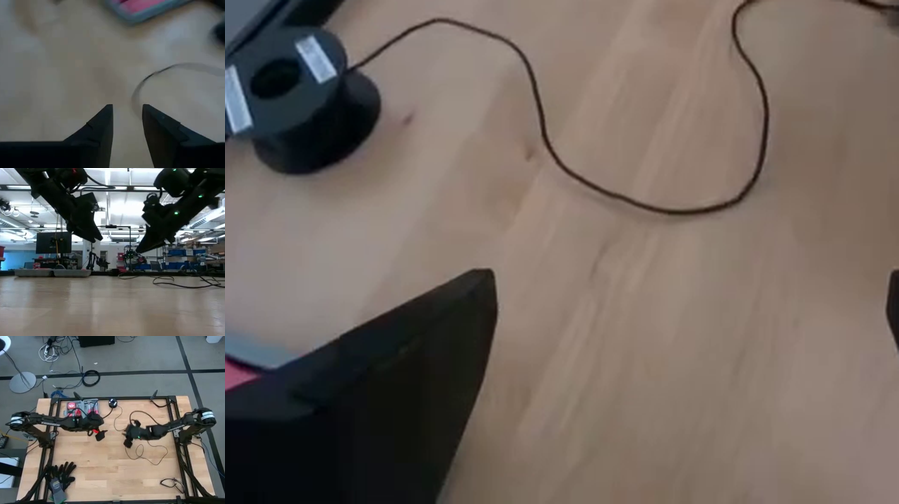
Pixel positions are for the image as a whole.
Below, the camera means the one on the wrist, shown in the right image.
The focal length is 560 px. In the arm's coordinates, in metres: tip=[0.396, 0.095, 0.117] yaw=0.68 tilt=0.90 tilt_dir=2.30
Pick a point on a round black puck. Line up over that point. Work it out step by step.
Round black puck: pixel (296, 98)
Spot straight below the gripper: (694, 413)
Offset right in the image ~ -0.178 m
Offset up in the image ~ 0.134 m
Image right, in the arm's axes = (cos(yaw), sin(yaw)) = (cos(0.68), sin(0.68)) = (0.778, 0.629)
Image up, in the arm's axes = (-sin(yaw), cos(yaw)) = (-0.629, 0.778)
Move = offset right * image right + offset up * image up = -0.178 * (0.778, 0.629) + 0.134 * (-0.629, 0.778) = (-0.223, -0.008) m
Goal = tip + move = (0.396, 0.095) + (-0.223, -0.008) = (0.173, 0.087) m
Distance to move = sqrt((-0.223)**2 + (-0.008)**2) = 0.223 m
Lined up before the move (within 0.02 m)? 0.223 >= 0.02, so no
